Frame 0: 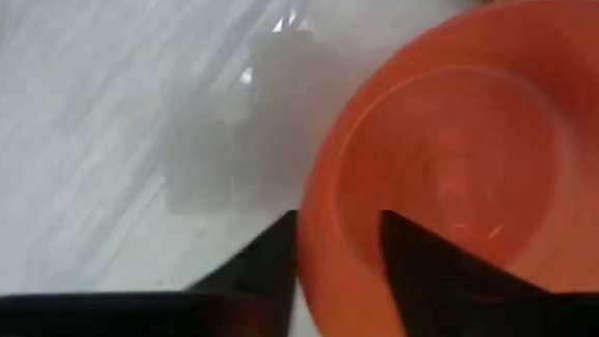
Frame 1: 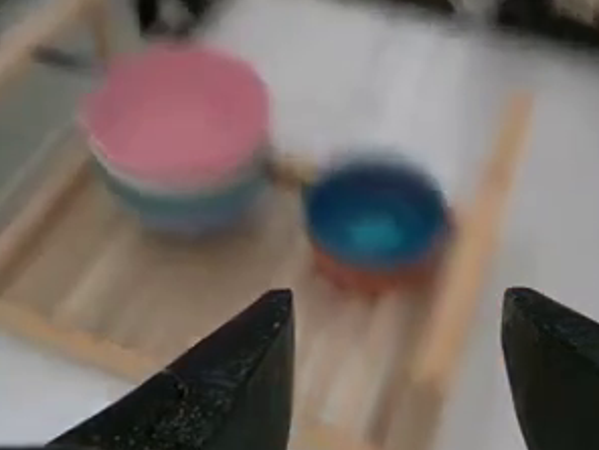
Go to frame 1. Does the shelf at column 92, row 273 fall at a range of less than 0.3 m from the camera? Nope.
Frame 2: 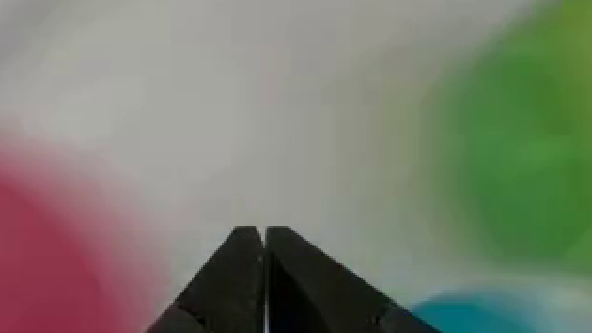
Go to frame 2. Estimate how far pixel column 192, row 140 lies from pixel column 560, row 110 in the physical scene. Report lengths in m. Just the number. 0.162
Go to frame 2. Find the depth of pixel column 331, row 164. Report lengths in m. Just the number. 0.242
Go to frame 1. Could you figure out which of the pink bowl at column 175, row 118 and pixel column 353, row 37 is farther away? pixel column 353, row 37
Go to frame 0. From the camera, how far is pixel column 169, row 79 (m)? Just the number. 0.120
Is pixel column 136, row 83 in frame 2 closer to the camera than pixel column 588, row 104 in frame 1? Yep.
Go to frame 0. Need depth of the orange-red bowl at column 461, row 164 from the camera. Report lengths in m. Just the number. 0.117
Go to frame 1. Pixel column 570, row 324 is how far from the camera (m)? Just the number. 0.088
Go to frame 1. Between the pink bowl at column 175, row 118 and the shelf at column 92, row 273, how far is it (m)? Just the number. 0.151
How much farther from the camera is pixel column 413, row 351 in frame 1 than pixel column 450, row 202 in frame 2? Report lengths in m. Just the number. 0.271
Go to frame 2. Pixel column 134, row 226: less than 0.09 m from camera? Nope.
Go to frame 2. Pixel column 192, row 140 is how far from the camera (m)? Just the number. 0.216
